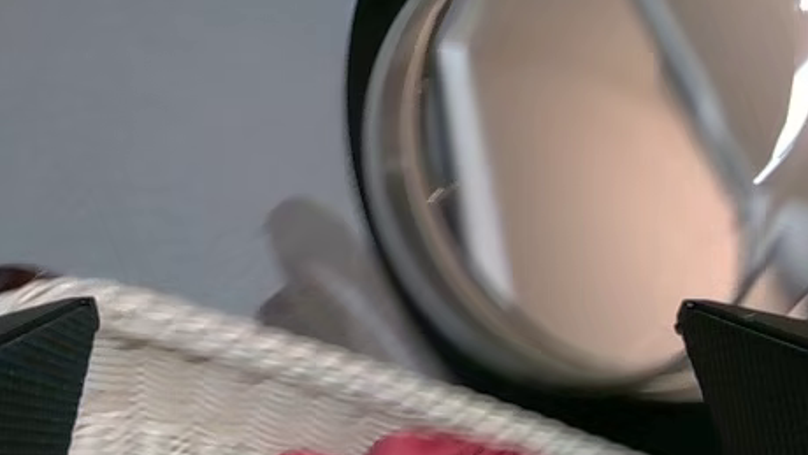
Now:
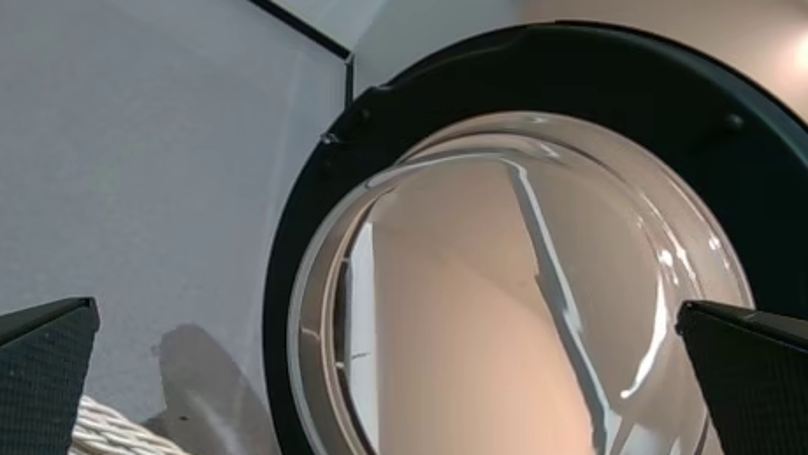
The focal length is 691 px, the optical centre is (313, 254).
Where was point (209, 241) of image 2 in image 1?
[296, 108]
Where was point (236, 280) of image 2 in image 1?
[331, 142]
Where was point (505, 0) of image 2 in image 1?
out of view
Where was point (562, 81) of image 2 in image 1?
out of view
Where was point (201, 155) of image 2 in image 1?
[269, 21]
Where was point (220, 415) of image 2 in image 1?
[340, 280]
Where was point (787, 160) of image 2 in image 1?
out of view
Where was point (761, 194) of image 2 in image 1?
out of view
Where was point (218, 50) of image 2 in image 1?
out of view
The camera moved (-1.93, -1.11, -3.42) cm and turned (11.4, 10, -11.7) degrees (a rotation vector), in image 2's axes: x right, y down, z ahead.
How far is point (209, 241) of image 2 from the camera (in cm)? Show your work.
In image 1: (296, 108)
Lens distortion: small
With the camera's turn undone = (296, 108) rotated by (-11.4, -10, 11.7) degrees = (192, 233)
Parallax in x = 192 − 209 = -17 px
Pixels from centre = 192 − 313 = -121 px
Depth = (focal length × move right − pixels from centre × move ahead) ÷ parallax = (691 × (-1.93) − (-121) × (-3.42)) ÷ (-17) = (-1333.63 − 413.82) ÷ (-17) = -1747.45 ÷ (-17) = 102.8 cm
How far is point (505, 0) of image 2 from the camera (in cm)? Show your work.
In image 1: out of view, so can't triangulate
Estimated depth ≈ 109.2 cm
